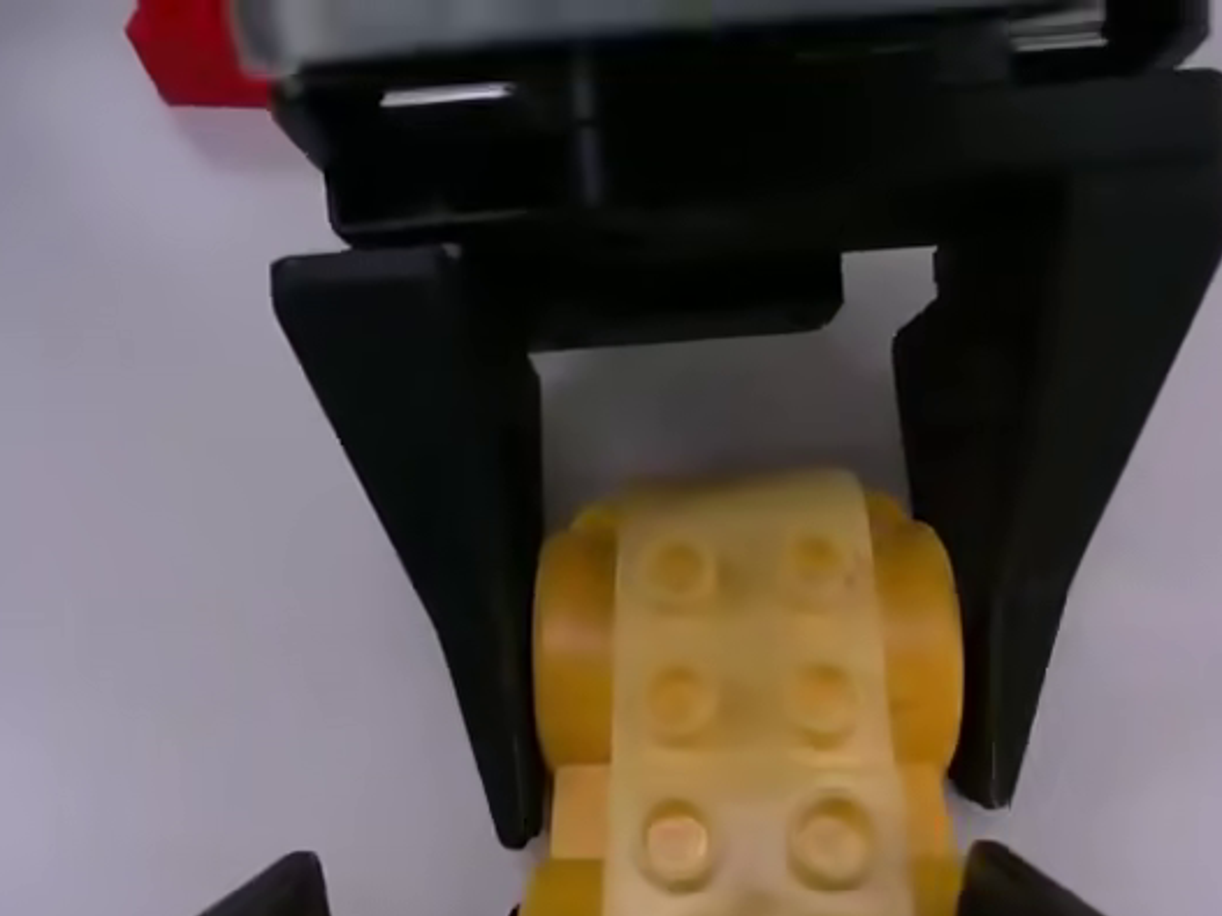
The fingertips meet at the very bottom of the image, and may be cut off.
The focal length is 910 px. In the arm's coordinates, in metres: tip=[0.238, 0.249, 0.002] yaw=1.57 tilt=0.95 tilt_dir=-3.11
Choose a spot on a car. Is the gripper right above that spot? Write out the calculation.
Car: at (764, 764)
Going straight down, the gripper lands at: (647, 900)
Gap right in the picture ≈ 0.013 m
Gap up in the picture ≈ 0.013 m
Picture right, in the arm's axes = (cos(yaw), sin(yaw)) = (cos(1.57), sin(1.57)) = (0.001, 1.000)
Picture up, in the arm's axes = (-sin(yaw), cos(yaw)) = (-1.000, 0.001)
Move = gap right · picture right + gap up · picture up = 0.013 · (0.001, 1.000) + 0.013 · (-1.000, 0.001) = (-0.013, 0.013) m
New position = tip + move = (0.238, 0.249) + (-0.013, 0.013) = (0.225, 0.262) m
Length of the move = √((-0.013)² + 0.013²) = 0.018 m
Lined up (within 0.02 m)? 0.018 < 0.02, so yes
